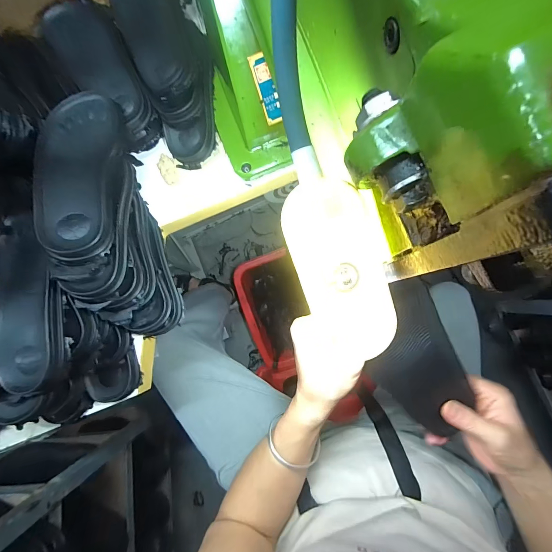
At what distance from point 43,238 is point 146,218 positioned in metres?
0.124

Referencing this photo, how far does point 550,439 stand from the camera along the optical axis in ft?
3.090

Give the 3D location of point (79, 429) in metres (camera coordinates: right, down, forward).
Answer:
(-0.672, 0.524, 1.022)

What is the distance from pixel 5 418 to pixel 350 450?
42.4cm

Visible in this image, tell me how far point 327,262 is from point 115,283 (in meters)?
0.280

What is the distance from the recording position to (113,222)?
1.052ft

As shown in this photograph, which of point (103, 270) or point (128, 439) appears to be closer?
point (103, 270)

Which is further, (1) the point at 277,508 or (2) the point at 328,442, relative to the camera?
(2) the point at 328,442

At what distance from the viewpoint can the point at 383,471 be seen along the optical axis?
1.236 ft

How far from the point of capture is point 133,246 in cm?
34.7

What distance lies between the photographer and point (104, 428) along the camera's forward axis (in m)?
1.039

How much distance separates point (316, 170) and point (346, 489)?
0.406 m

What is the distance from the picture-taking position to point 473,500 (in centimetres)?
37.7

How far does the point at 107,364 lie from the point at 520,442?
45.0 cm

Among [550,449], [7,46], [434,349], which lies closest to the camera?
[434,349]

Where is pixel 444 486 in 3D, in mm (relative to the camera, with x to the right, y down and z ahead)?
(209, 263, 372)

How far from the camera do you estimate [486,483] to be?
1.345 ft

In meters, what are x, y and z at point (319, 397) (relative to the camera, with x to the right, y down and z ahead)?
(0.039, 0.110, 0.270)

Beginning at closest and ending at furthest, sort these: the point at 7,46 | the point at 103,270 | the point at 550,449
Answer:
1. the point at 103,270
2. the point at 7,46
3. the point at 550,449

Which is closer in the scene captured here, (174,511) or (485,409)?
(485,409)

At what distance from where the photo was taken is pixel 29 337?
1.035ft

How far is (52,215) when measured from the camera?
0.982 feet

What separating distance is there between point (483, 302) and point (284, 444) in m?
1.038
